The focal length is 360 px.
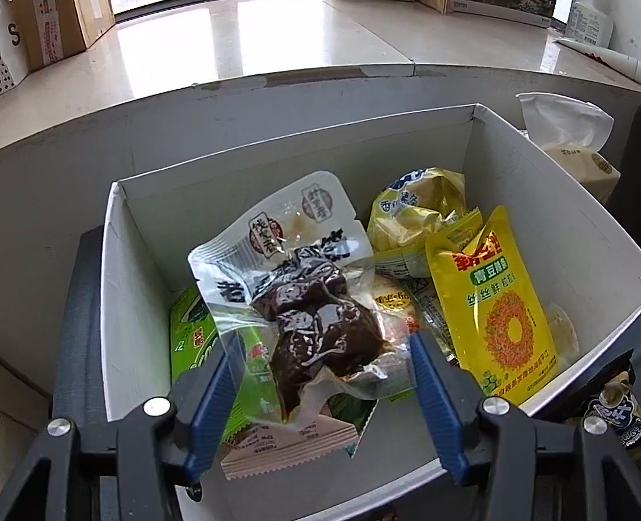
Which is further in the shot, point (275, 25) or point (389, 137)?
point (275, 25)

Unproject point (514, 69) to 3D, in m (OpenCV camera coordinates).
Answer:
(0.216, -0.211, 0.311)

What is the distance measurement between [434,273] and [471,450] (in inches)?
5.42

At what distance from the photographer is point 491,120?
25.0 cm

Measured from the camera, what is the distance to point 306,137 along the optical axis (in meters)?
0.225

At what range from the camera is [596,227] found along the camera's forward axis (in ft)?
0.606

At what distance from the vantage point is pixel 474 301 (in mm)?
188

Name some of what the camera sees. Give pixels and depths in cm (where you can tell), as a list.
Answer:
- yellow pea-snack bag [499,307]: 18.9 cm
- dark chip bag [621,414]
- open white box [554,203]: 21.6 cm

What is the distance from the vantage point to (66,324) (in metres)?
0.265

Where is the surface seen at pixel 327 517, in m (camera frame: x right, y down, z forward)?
(0.002, 0.082, 0.092)

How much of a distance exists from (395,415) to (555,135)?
0.958 feet

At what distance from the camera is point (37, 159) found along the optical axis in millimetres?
254

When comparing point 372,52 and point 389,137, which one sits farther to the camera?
point 372,52

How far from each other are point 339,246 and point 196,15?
1.918 feet

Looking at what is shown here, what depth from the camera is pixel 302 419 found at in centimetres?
11.3

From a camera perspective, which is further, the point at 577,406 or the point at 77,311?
the point at 77,311

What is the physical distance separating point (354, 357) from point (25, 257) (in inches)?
17.27

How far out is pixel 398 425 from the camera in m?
0.214
